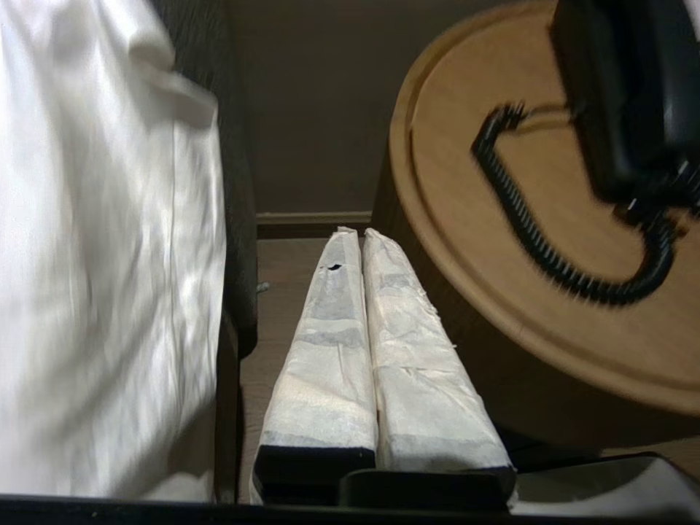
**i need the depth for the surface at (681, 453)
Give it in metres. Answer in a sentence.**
I'd say 0.896 meters.

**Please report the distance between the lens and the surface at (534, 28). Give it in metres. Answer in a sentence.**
The depth is 0.457 meters.

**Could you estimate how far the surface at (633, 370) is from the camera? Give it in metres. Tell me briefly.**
Roughly 0.312 meters from the viewpoint.

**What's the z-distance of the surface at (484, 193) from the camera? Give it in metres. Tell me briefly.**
Depth: 0.364 meters.

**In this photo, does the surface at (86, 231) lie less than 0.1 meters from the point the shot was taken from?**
Nope

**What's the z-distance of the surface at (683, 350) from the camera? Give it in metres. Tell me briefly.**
0.323 meters from the camera.

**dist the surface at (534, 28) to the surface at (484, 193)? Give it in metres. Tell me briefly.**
~0.204 meters

